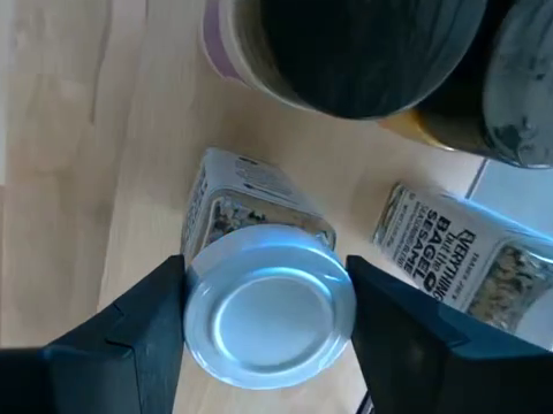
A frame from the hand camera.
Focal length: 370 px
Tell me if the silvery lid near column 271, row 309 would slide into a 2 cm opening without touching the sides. No
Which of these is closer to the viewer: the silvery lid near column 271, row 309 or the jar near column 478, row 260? That's the silvery lid.
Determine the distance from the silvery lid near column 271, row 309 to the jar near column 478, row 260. The distance is about 4.5 in.
